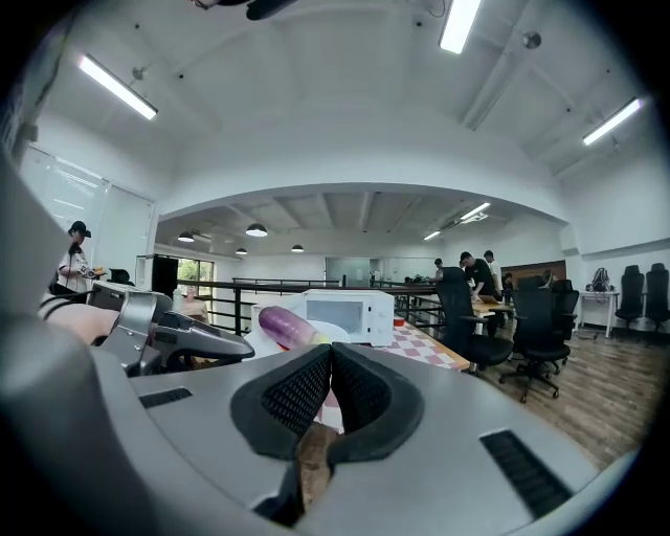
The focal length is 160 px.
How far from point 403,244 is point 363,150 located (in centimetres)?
472.5

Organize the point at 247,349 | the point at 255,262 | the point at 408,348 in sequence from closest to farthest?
1. the point at 247,349
2. the point at 408,348
3. the point at 255,262

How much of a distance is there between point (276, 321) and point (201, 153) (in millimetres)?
3548

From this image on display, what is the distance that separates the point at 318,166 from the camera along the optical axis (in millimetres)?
1760

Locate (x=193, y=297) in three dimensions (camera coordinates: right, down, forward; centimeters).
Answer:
(-163.8, 37.2, 148.4)

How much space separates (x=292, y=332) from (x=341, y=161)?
2.07 meters

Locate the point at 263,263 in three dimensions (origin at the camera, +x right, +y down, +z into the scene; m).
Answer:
(-2.900, -0.121, 6.280)

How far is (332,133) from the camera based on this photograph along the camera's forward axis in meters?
1.78

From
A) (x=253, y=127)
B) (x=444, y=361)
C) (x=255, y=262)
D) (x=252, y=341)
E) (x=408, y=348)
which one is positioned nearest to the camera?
(x=252, y=341)

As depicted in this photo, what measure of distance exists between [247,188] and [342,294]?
1.98 metres

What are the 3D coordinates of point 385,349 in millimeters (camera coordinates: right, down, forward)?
(254, 400, 691)

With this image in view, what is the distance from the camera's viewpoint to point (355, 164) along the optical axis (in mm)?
1721

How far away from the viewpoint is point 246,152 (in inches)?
73.84

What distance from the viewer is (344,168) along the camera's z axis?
5.673ft

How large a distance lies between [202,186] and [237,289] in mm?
1789

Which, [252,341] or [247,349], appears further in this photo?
[252,341]

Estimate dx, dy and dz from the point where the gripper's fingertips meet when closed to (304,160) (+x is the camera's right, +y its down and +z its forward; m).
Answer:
(-0.360, -1.399, 1.678)

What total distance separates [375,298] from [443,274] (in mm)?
1149

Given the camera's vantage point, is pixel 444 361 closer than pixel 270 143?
Yes

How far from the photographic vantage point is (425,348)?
0.66 m

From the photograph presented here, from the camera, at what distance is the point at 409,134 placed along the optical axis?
5.537 ft

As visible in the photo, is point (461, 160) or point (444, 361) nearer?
point (444, 361)

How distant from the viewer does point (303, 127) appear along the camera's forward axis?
5.949 feet

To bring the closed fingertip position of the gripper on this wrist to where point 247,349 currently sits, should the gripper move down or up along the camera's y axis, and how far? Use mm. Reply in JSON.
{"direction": "down", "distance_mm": 45}

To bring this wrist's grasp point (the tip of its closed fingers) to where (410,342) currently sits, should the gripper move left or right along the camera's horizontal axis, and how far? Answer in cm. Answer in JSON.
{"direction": "right", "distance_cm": 42.0}

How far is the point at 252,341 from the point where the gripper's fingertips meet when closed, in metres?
0.17

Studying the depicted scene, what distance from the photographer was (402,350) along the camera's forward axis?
668 millimetres
